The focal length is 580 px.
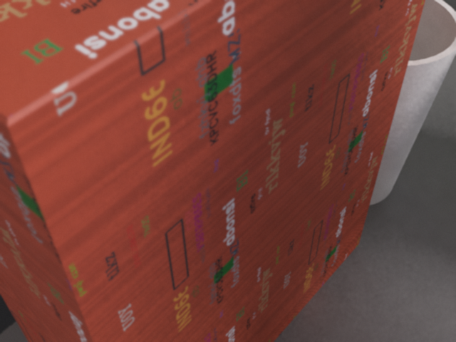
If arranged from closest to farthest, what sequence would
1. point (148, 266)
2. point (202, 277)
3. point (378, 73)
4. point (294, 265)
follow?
point (148, 266) < point (202, 277) < point (378, 73) < point (294, 265)

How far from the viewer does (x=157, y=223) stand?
0.140 m

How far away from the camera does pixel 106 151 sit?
0.112m

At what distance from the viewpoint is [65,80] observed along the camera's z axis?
0.097 metres

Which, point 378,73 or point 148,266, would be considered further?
point 378,73

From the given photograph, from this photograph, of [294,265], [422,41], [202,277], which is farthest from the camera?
[422,41]

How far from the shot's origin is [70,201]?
0.111 metres

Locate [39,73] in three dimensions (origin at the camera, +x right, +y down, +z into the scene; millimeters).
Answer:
(-32, -16, 98)

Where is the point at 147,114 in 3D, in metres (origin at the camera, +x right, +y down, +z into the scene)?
(-0.016, -0.011, 0.116)

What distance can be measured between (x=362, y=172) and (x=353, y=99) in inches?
2.44

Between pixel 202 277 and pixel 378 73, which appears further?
pixel 378 73

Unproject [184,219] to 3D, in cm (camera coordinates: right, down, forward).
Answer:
(-1.1, 1.2, 15.0)

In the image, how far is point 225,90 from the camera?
0.134 metres

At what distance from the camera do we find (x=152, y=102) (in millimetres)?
115

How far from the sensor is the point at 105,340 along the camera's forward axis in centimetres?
14.9

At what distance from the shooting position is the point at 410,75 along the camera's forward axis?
0.841ft

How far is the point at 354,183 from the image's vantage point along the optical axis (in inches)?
10.03

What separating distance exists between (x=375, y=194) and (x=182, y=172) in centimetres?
21.6

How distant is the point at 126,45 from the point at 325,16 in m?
0.070

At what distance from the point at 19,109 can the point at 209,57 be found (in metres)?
0.045

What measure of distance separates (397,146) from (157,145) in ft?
0.662

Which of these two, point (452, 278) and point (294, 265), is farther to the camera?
point (452, 278)
